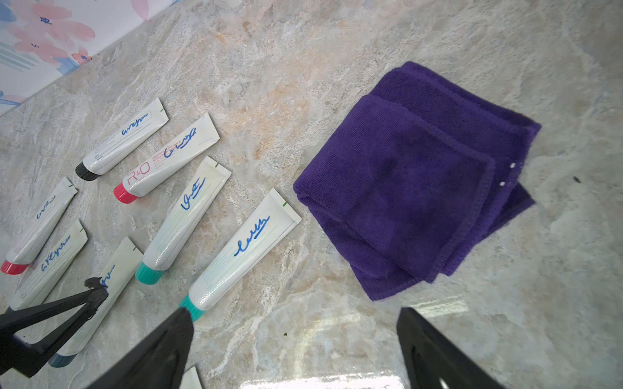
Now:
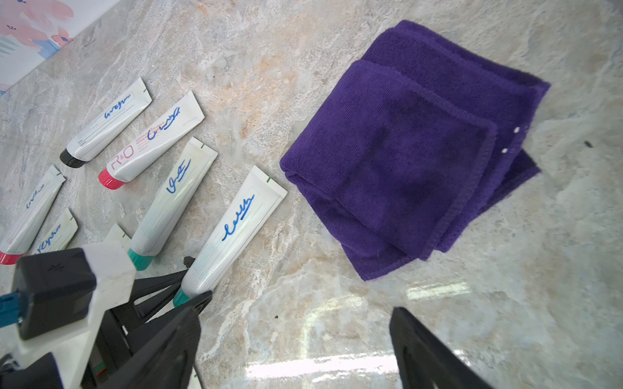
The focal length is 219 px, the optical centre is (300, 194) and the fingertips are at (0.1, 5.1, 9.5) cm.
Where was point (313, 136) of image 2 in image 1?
[326, 162]
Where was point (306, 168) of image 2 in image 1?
[319, 192]
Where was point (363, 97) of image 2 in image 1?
[372, 128]
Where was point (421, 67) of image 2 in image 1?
[425, 105]
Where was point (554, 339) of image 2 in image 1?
[552, 361]
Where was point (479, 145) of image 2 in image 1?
[479, 177]
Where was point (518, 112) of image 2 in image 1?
[513, 149]
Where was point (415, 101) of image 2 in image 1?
[420, 135]
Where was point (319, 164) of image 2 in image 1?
[331, 189]
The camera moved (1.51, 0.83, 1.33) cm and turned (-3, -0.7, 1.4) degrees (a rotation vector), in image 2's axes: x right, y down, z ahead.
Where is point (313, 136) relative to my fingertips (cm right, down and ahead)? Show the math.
In image 1: (326, 162)
Lens distortion: small
Without the rotation = (326, 162) rotated by (3, 0.7, -1.4) degrees = (328, 149)
Disparity in x = 328 - 313 = 15 px
Pixels from centre = 328 - 300 = 28 px
Depth = (focal length * move right - pixels from centre * move ahead) / disparity = (219 * 1.51 - 28 * 1.33) / 15 = (330.69 - 37.24) / 15 = 293.45 / 15 = 19.6 cm
Right of the camera: about 1.2 cm
Down from the camera: about -4.9 cm
Offset = (right, down, depth) - fingertips = (1.2, -4.9, 19.6) - (0.1, 5.1, 9.5) = (1.1, -10.0, 10.1) cm
Would closing now pinch that exact spot? no
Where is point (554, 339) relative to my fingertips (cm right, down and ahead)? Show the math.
In image 1: (552, 361)
Lens distortion: small
Without the rotation = (552, 361) rotated by (3, 0.7, -1.4) degrees = (553, 340)
Disparity in x = 553 - 554 = -1 px, too small to triangulate
Estimated depth: about 15.7 cm
Right of the camera: about 18.3 cm
Down from the camera: about 9.7 cm
Offset = (right, down, depth) - fingertips = (18.3, 9.7, 15.7) - (0.1, 5.1, 9.5) = (18.2, 4.6, 6.2) cm
Would closing now pinch that exact spot? no
